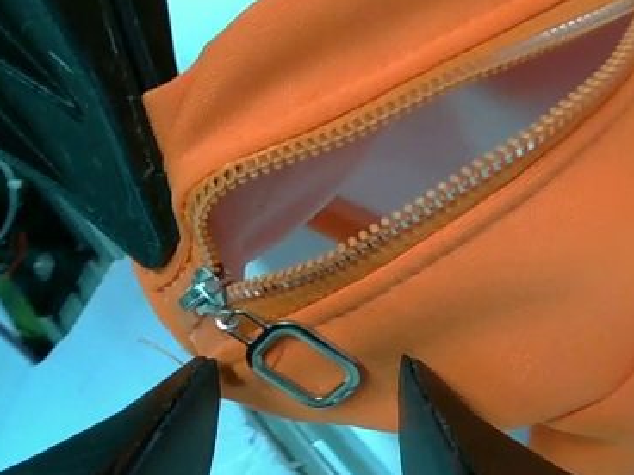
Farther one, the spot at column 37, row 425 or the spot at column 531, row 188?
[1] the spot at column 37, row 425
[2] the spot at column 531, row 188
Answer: 1
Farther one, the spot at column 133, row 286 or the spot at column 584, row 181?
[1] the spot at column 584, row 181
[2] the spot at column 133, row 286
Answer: 2
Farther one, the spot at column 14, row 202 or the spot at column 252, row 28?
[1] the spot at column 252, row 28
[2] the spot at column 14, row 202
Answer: 2
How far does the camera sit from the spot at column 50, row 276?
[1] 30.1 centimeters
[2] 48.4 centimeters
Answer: 2
